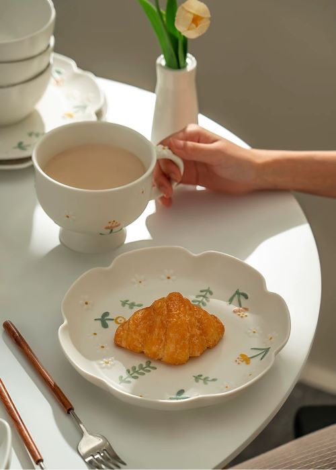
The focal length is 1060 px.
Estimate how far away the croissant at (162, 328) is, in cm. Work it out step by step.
Edges: (115, 331), (224, 331)
True size ≈ 9.5 cm
Size in pixels = 224 - 115 = 109 px
Distance from the camera = focal length · true size / size in pixels = 1060 · 9.5 / 109 = 92.4 cm
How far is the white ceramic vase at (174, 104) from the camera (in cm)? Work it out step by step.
Edges: (162, 55), (155, 144)
True size ≈ 9.7 cm
Size in pixels = √((162 - 155)² + (144 - 55)²) = 89 px
Distance from the camera = focal length · true size / size in pixels = 1060 · 9.7 / 89 = 115.5 cm
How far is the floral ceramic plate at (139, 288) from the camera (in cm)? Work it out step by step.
Edges: (58, 327), (290, 327)
True size ≈ 20.8 cm
Size in pixels = 290 - 58 = 232 px
Distance from the camera = focal length · true size / size in pixels = 1060 · 20.8 / 232 = 95.0 cm
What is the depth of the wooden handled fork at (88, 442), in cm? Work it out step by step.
Edges: (2, 324), (113, 469)
True size ≈ 14.8 cm
Size in pixels = √((113 - 2)² + (469 - 324)²) = 183 px
Distance from the camera = focal length · true size / size in pixels = 1060 · 14.8 / 183 = 85.7 cm
